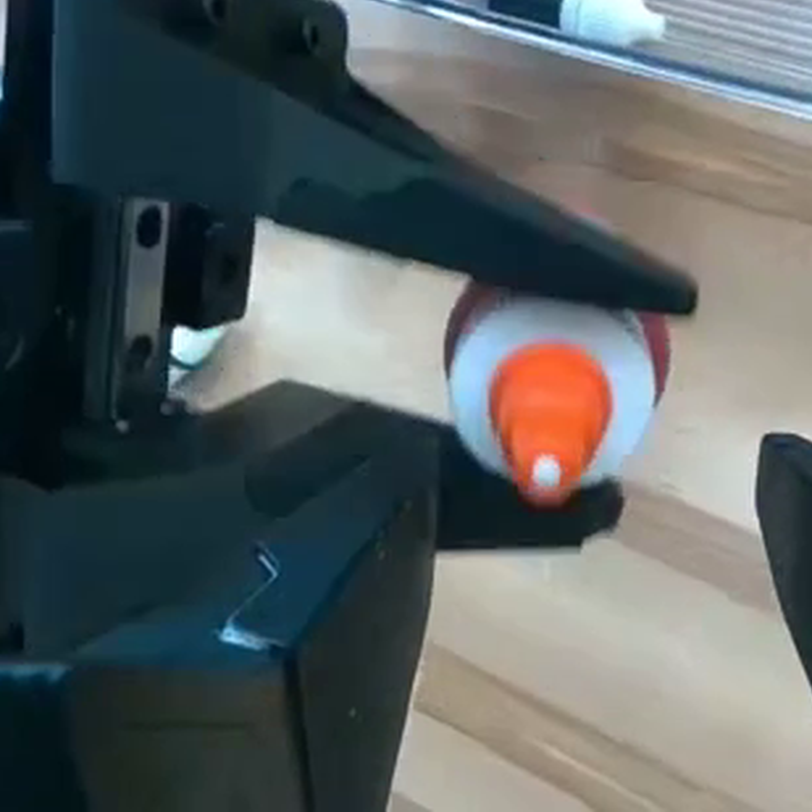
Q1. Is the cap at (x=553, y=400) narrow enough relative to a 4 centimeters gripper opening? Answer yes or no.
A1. yes

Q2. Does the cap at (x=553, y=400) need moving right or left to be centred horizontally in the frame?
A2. left

